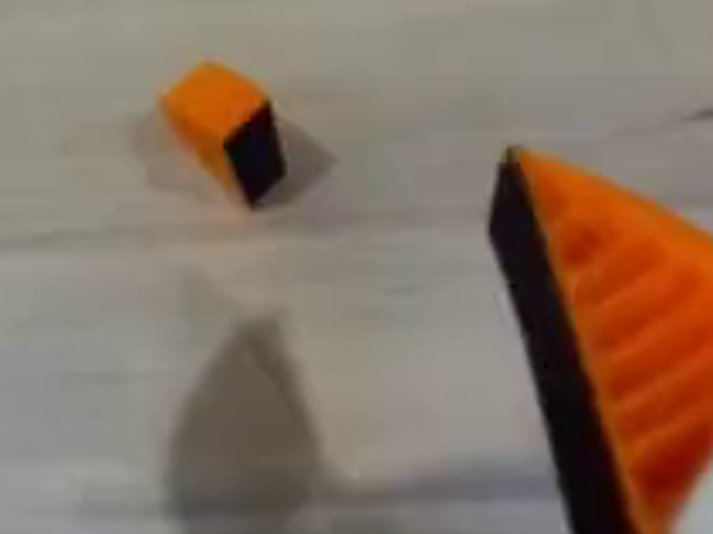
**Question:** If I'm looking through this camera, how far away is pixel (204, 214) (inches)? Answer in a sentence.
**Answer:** The depth of pixel (204, 214) is 16.8 in.

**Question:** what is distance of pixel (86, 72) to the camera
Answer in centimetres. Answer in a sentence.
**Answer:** Pixel (86, 72) is at a depth of 43.6 cm.

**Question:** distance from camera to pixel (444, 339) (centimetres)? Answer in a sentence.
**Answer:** The estimated depth of pixel (444, 339) from the camera is 41.9 cm.

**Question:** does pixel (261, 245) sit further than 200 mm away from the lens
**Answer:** Yes.

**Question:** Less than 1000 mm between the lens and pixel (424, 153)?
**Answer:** Yes.

